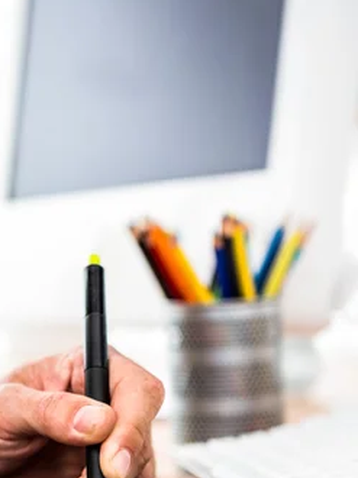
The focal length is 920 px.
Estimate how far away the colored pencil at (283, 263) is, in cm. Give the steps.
Opposite edges: (302, 227), (265, 299)
Real span parallel to the image plane ≈ 6.4 cm
Span in the image = √((302 − 265)² + (299 − 227)²) = 81 px
Depth = focal length × real span ÷ span in the image = 920 × 6.4 ÷ 81 = 72.7 cm
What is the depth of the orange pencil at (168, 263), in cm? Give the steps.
Opposite edges: (151, 223), (193, 301)
Real span parallel to the image plane ≈ 6.7 cm
Span in the image = √((193 − 151)² + (301 − 223)²) = 89 px
Depth = focal length × real span ÷ span in the image = 920 × 6.7 ÷ 89 = 69.3 cm
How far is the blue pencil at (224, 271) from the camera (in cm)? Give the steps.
Opposite edges: (221, 235), (223, 299)
Real span parallel to the image plane ≈ 4.9 cm
Span in the image = √((223 − 221)² + (299 − 235)²) = 64 px
Depth = focal length × real span ÷ span in the image = 920 × 4.9 ÷ 64 = 70.4 cm
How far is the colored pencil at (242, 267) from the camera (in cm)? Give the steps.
Opposite edges: (236, 224), (249, 301)
Real span parallel to the image plane ≈ 6.0 cm
Span in the image = √((249 − 236)² + (301 − 224)²) = 78 px
Depth = focal length × real span ÷ span in the image = 920 × 6.0 ÷ 78 = 70.8 cm
